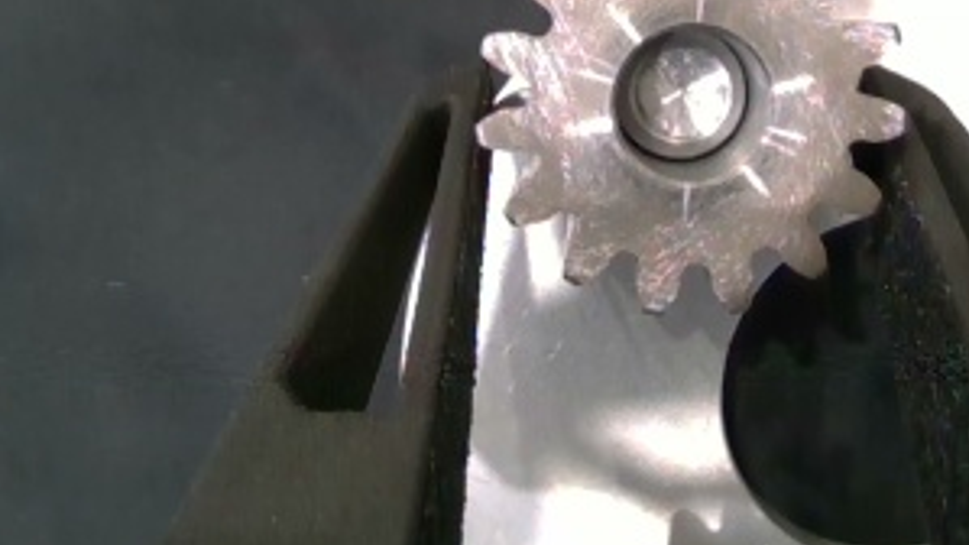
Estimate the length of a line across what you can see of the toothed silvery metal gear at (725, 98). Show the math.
Actual size ≈ 3.6 cm
Endpoints: (513, 98), (876, 98)
Size in the image = 876 - 513 = 363 px
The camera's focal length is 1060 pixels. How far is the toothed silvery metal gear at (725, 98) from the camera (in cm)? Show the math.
Depth = focal length × actual size / size in the image = 1060 × 3.6 / 363 = 10.5 cm
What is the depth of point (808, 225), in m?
0.106
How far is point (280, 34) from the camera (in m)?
0.143
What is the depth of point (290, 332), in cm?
8.3
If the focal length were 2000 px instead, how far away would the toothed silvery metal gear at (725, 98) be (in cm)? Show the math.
Depth = focal length × actual size / size in the image = 2000 × 3.6 / 363 = 19.8 cm
